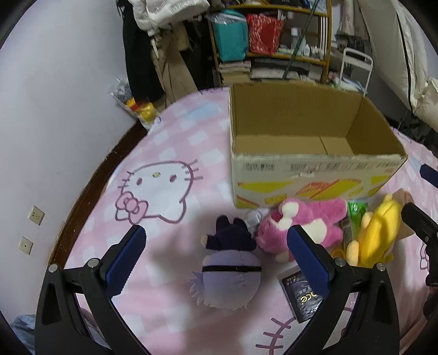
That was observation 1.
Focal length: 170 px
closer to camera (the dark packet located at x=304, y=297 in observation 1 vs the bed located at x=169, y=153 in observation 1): dark packet
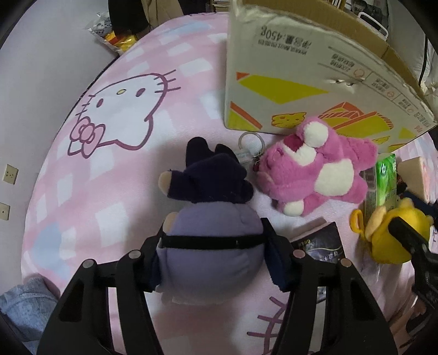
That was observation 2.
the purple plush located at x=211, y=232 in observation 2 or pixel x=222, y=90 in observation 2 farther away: pixel x=222, y=90 in observation 2
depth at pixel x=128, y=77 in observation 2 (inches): 7.5
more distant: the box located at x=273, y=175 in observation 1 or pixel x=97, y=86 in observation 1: pixel x=97, y=86 in observation 1
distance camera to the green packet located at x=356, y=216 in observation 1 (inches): 6.3
